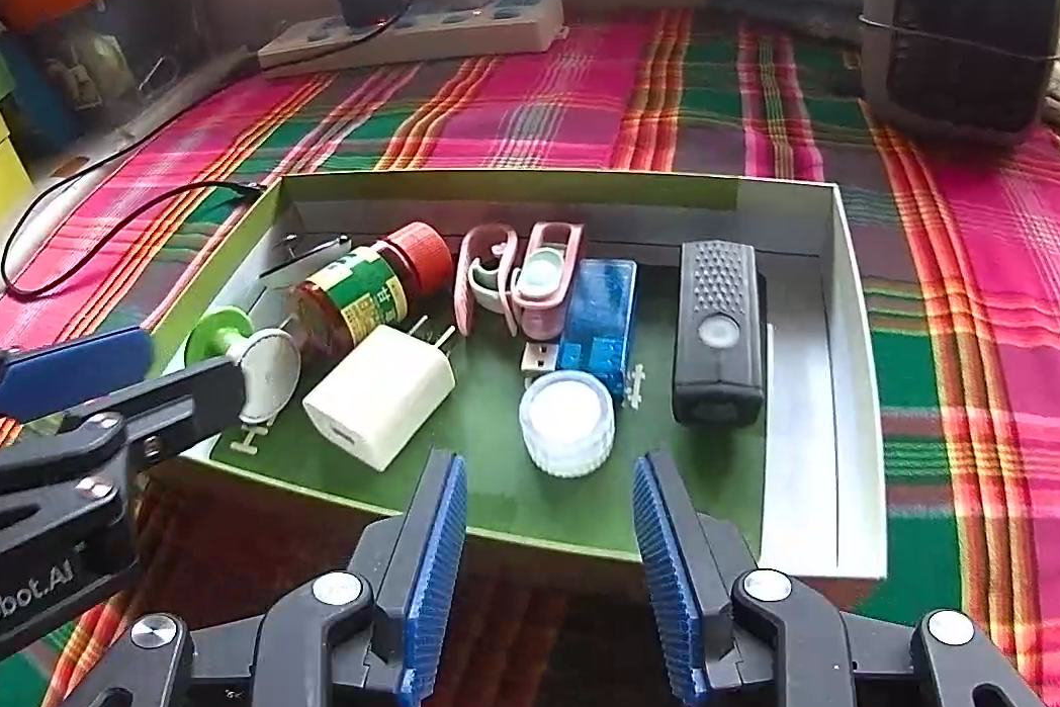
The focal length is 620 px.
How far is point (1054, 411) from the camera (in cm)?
16.9
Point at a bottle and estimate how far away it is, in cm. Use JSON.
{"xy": [371, 288], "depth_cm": 21.0}
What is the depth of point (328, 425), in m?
0.190
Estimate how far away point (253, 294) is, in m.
0.257
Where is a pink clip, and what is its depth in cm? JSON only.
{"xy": [489, 243], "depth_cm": 24.4}
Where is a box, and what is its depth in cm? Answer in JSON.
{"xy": [798, 480], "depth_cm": 17.1}
